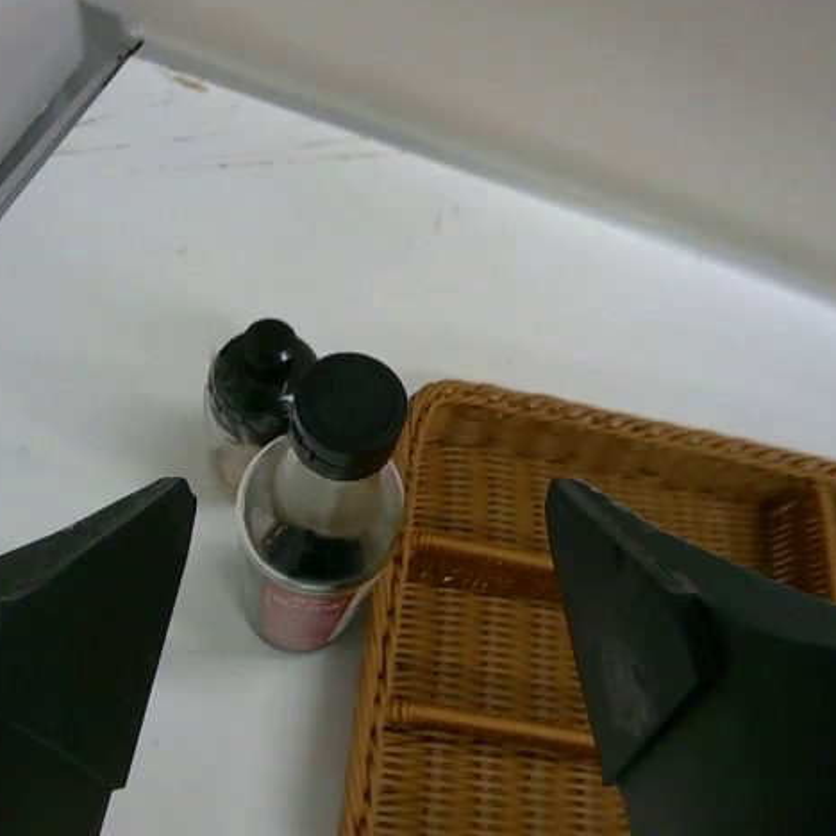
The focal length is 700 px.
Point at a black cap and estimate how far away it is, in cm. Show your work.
Location: (349, 417)
Edges: (326, 477), (367, 355)
Size in the image = sqrt((367 - 326)^2 + (477 - 355)^2) = 129 px
Physical size: about 3.6 cm
Distance = focal length * physical size / size in the image = 700 * 3.6 / 129 = 19.5 cm
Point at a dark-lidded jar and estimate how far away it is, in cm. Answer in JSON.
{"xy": [320, 492], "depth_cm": 22.0}
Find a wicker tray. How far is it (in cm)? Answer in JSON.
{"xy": [470, 745], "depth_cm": 37.9}
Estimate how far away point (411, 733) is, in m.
0.38
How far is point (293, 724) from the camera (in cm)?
37.7
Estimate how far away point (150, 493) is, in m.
0.13
